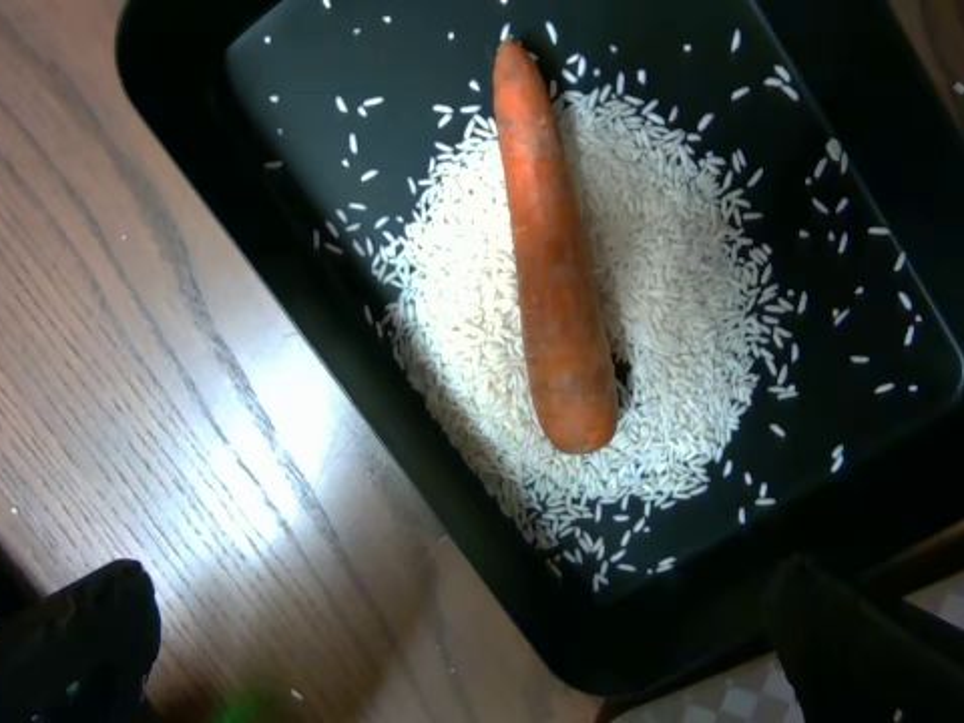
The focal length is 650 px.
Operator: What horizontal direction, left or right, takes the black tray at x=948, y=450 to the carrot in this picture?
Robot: Left.
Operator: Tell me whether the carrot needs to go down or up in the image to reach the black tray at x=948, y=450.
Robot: Down.
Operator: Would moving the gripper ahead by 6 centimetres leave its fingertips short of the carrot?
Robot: Yep.
